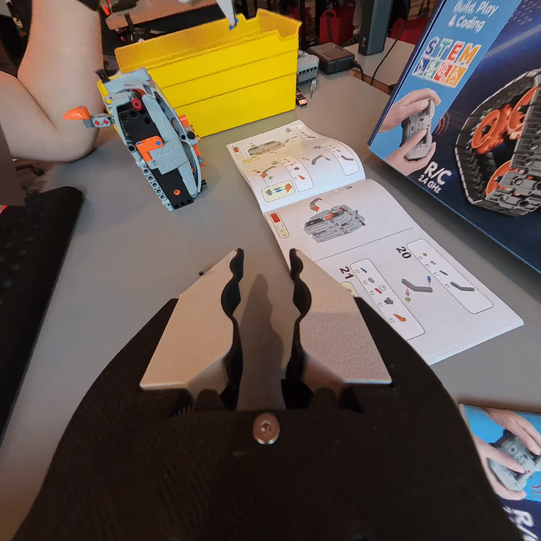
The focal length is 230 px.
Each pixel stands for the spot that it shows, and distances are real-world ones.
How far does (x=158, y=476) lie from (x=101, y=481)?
0.010m

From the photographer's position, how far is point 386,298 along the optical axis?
0.172 meters

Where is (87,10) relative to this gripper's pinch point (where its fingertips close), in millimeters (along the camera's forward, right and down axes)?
(139, -234, -321)

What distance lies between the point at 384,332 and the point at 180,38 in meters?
0.602

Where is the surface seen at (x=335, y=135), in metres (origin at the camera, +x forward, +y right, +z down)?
(0.323, 0.093, -0.192)

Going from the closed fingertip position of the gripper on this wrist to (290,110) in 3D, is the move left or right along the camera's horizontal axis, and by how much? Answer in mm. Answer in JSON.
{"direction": "right", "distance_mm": 36}

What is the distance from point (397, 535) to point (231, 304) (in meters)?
0.081

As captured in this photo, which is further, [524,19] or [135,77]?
[135,77]

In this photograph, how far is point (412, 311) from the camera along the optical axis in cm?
16.4

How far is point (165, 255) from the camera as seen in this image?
9.30 inches

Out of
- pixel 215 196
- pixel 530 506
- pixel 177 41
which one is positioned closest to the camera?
pixel 530 506

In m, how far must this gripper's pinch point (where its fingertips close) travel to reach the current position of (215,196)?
0.165

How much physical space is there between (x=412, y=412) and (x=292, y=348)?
10.7 centimetres

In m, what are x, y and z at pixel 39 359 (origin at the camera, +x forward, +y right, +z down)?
(0.187, -0.190, 0.073)

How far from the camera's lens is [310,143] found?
0.299 metres

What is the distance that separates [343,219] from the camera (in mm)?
217

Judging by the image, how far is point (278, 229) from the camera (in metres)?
0.219

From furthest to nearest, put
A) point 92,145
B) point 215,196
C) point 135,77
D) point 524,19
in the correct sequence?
point 92,145 > point 215,196 > point 135,77 > point 524,19

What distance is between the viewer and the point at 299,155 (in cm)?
27.5

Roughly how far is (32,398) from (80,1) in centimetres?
45.0

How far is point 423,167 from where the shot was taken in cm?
20.2

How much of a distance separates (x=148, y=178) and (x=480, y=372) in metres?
0.320

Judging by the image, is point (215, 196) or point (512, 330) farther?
point (215, 196)

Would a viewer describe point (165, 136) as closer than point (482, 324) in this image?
No

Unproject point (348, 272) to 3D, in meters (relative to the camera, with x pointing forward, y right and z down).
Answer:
(0.190, 0.065, 0.001)

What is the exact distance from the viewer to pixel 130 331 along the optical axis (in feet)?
0.624

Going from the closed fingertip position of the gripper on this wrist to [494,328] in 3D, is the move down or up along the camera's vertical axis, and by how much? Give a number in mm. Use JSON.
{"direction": "down", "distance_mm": 52}
